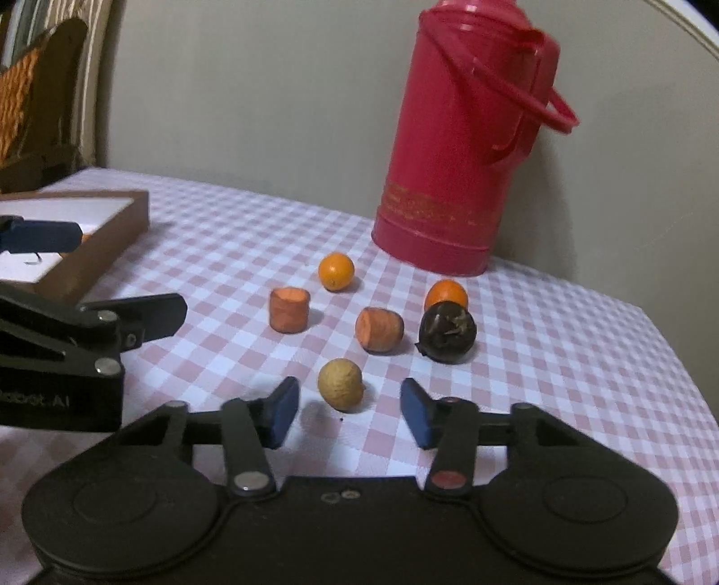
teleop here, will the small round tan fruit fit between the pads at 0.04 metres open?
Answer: yes
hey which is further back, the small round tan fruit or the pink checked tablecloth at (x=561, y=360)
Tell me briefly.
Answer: Looks like the pink checked tablecloth.
